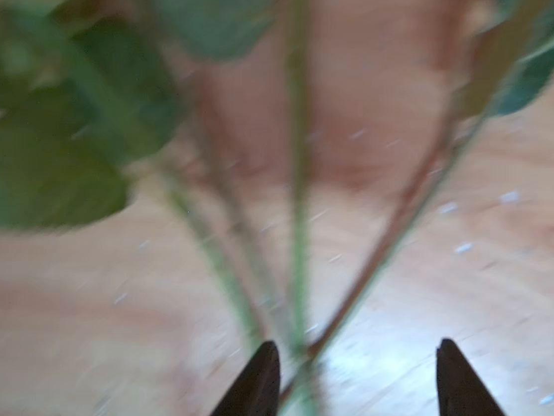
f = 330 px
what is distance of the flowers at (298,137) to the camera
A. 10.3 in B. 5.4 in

B.

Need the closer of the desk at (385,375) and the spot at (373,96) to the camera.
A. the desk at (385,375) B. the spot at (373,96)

B.

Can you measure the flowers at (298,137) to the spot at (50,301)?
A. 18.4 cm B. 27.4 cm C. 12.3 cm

C.

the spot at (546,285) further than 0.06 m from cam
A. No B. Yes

B.

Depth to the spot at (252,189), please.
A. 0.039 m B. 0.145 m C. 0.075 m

B.

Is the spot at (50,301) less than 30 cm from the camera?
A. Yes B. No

A.

